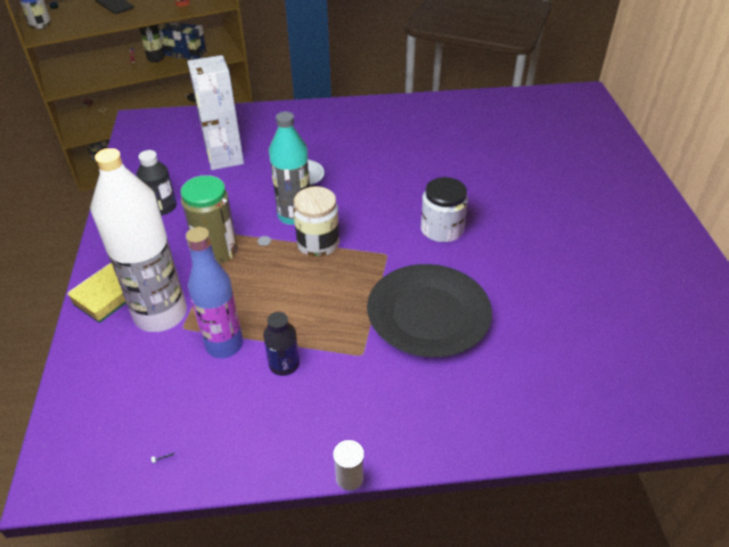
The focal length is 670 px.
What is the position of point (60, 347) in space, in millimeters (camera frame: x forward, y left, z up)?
(1054, 480, -116)

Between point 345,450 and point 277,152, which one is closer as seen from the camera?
point 345,450

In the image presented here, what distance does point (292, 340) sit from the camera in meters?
0.967

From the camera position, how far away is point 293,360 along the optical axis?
0.997 metres

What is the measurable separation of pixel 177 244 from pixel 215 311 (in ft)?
1.019

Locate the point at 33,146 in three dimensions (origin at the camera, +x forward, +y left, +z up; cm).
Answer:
(257.5, 127.8, 49.0)

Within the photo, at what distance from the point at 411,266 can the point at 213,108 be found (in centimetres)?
50.0

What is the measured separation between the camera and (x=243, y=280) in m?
1.154

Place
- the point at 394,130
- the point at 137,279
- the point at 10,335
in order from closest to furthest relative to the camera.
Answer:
1. the point at 137,279
2. the point at 394,130
3. the point at 10,335

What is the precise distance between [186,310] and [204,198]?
0.187m

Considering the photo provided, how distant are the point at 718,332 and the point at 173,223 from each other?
965mm

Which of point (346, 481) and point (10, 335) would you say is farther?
point (10, 335)

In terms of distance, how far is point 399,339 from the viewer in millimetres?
1045

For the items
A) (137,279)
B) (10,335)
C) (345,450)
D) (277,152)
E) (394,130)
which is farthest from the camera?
(10,335)

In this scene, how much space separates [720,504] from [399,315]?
0.742 meters

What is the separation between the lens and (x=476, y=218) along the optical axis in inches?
49.93

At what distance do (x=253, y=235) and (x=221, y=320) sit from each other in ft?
0.970

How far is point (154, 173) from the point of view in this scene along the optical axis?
121.9cm

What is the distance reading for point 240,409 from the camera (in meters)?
0.970

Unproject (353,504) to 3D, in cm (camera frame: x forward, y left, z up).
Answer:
(154.5, 2.5, -53.4)

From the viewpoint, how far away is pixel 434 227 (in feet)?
3.921

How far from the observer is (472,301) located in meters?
1.103

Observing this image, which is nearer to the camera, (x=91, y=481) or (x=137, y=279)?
(x=91, y=481)
